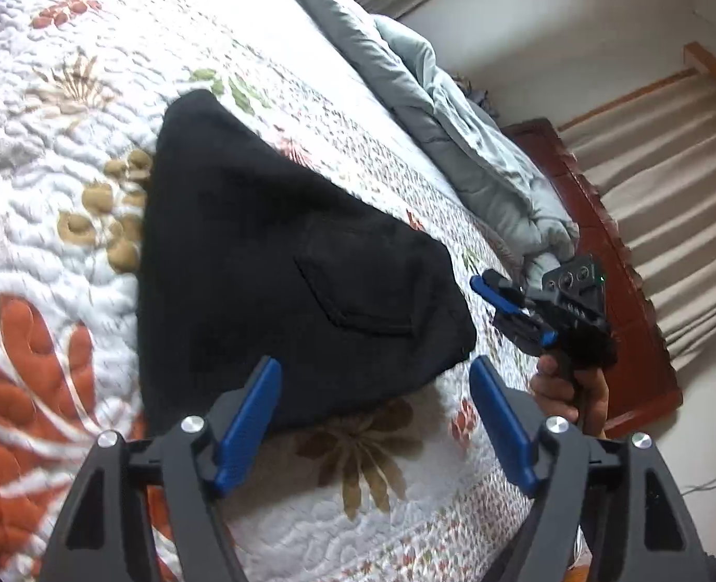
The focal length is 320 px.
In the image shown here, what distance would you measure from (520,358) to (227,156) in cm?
79.9

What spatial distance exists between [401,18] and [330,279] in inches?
74.40

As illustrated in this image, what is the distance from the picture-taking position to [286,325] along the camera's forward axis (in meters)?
0.170

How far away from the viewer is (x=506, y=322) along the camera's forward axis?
296mm

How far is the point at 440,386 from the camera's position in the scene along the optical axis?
0.360 metres

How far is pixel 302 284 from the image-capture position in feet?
0.612

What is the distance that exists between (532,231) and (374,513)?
3.502ft

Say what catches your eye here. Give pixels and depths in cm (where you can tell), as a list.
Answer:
- bunched grey-blue blanket (456, 137): 87.9 cm
- quilted bedspread (60, 148)
- wooden headboard (612, 273): 116.3 cm
- black pants (279, 273): 17.7 cm

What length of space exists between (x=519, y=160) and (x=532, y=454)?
132.0 cm

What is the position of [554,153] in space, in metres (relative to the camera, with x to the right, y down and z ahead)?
(1.168, -0.814, 1.504)

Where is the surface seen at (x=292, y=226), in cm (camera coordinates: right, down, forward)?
(-4.2, -4.1, 19.8)

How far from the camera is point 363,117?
622mm

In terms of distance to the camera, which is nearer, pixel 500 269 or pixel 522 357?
pixel 522 357

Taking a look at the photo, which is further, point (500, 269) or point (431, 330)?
point (500, 269)

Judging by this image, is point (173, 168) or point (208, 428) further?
point (173, 168)

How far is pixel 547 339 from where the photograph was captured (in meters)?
0.249

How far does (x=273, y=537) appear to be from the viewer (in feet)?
0.465

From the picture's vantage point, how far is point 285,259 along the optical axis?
184mm
